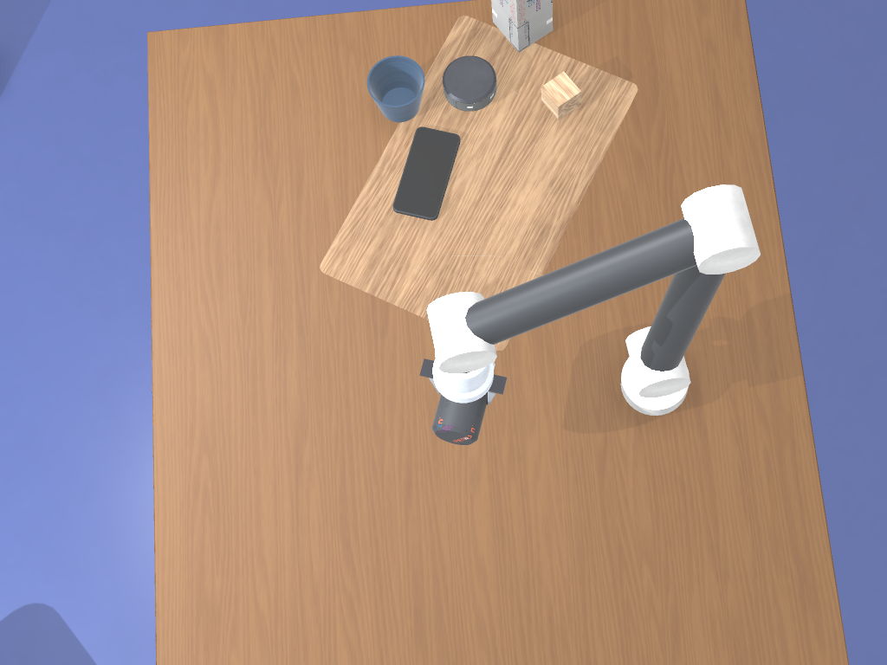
Distance of the can located at column 469, row 83 from the lens? Give it in m.
roughly 2.68m
Need depth of the phone located at column 426, row 173 from the camera. Give it in m.
roughly 2.66m
What's the camera's distance to the spot at pixel column 689, row 22? Give it in m.
roughly 2.74m
Find the distance between the can located at column 469, row 83 and the spot at pixel column 675, row 366. Give it in m.
roughly 0.60m
Which of the spot at pixel column 482, row 326 and the cube located at column 560, row 95 is at the greater distance from the camera?
the cube located at column 560, row 95
Report the point-to-point distance between the cup located at column 397, row 87 and the phone located at column 426, row 173. Give it in m.
roughly 0.16m
depth of the spot at pixel column 573, row 266
Give it in m.
roughly 2.09m
